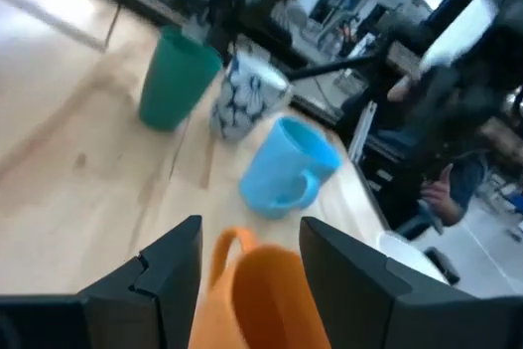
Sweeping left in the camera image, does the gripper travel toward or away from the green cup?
toward
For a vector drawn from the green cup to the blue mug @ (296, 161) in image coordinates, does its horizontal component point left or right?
right
